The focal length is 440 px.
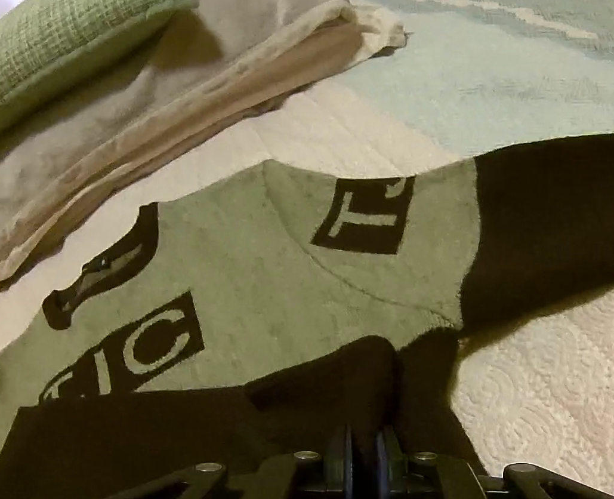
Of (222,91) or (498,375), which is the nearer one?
(498,375)

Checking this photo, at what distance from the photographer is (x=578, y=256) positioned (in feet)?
0.485

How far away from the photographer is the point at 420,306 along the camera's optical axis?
0.165 metres

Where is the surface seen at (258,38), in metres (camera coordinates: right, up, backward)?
(-0.056, 0.225, -0.424)

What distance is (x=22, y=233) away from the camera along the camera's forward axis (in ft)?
1.446

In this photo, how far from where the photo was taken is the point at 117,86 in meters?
0.426

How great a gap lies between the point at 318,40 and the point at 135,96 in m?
0.200

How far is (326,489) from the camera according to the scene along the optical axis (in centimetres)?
7.9

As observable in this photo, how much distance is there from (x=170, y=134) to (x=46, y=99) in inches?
6.88

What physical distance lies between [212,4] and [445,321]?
0.428 m

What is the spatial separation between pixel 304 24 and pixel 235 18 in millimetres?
73

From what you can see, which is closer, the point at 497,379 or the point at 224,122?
the point at 497,379

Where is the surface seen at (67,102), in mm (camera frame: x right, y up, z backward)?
(-277, 180, -432)

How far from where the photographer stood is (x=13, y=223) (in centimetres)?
43.6

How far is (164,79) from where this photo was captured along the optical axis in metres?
0.425

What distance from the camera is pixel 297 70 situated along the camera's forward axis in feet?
1.471

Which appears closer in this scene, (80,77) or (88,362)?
(88,362)

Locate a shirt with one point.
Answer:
[256, 250]
